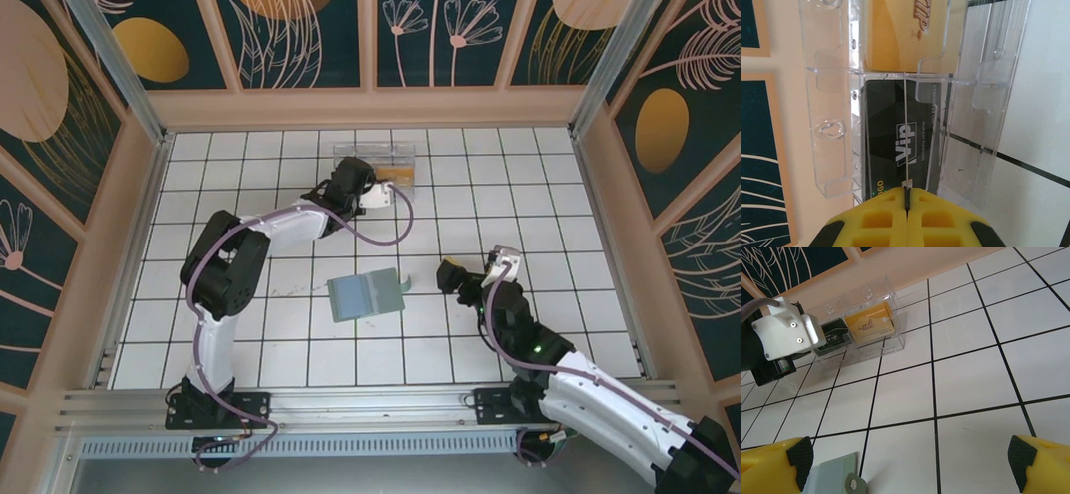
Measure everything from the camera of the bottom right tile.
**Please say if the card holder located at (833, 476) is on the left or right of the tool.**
Left.

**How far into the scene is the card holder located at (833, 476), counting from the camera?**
25.8 cm.

